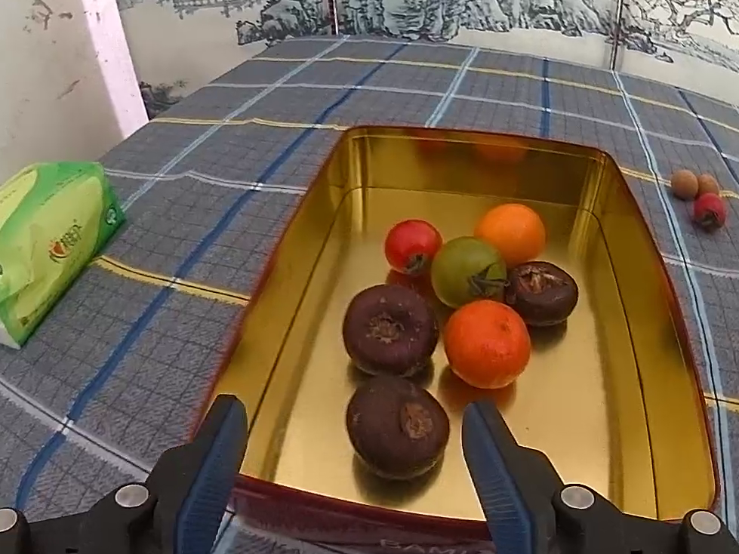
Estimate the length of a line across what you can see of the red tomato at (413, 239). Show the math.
Actual size ≈ 3.0 cm
Edge pixels: (396, 270), (425, 221)
Size in the image = √((425 − 396)² + (270 − 221)²) = 57 px
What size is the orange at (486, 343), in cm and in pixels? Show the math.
Actual size ≈ 3.9 cm
Edge pixels: (473, 302), (501, 388)
Size in the image = √((501 − 473)² + (388 − 302)²) = 90 px
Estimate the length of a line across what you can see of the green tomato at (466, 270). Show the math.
Actual size ≈ 3.6 cm
Edge pixels: (431, 278), (503, 262)
Size in the image = √((503 − 431)² + (278 − 262)²) = 74 px
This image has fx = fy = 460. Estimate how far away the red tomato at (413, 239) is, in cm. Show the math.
Distance = focal length × actual size ÷ size in the image = 460 × 3.0 ÷ 57 = 24.2 cm
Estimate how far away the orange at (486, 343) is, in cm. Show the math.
Distance = focal length × actual size ÷ size in the image = 460 × 3.9 ÷ 90 = 19.9 cm
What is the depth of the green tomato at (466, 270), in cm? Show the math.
Distance = focal length × actual size ÷ size in the image = 460 × 3.6 ÷ 74 = 22.4 cm
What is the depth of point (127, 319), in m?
0.248
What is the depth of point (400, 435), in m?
0.158
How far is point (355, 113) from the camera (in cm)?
43.2
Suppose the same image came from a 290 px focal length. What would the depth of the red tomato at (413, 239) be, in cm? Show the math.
Distance = focal length × actual size ÷ size in the image = 290 × 3.0 ÷ 57 = 15.3 cm
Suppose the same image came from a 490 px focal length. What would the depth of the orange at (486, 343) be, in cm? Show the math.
Distance = focal length × actual size ÷ size in the image = 490 × 3.9 ÷ 90 = 21.2 cm
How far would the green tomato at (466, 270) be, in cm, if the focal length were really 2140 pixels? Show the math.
Distance = focal length × actual size ÷ size in the image = 2140 × 3.6 ÷ 74 = 104.1 cm
